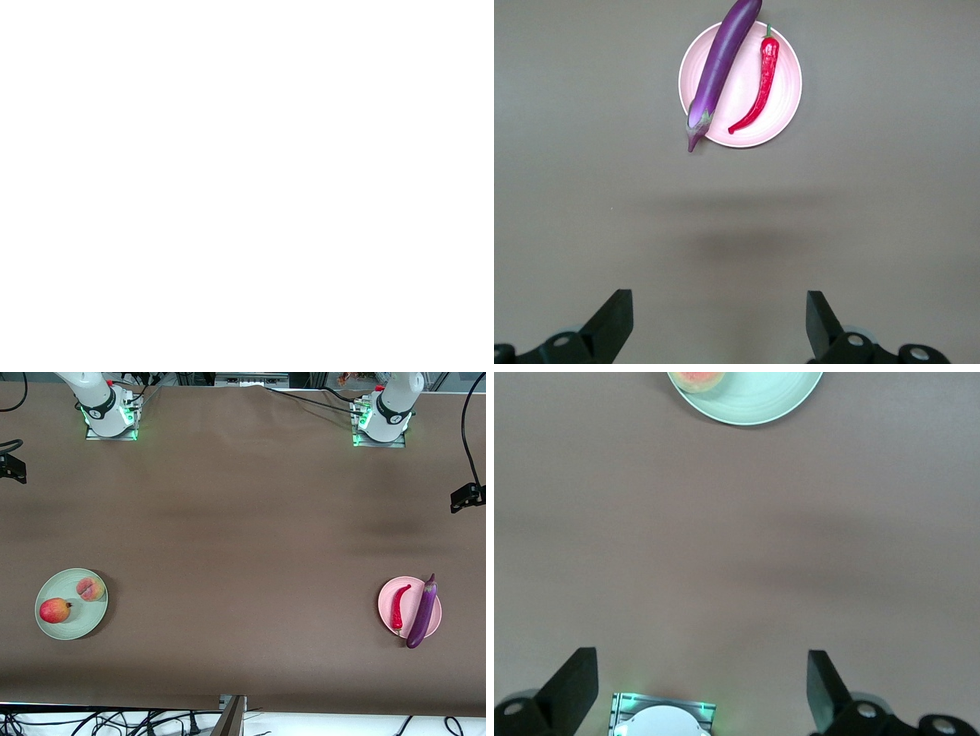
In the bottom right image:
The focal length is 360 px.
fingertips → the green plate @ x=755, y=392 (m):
0.418
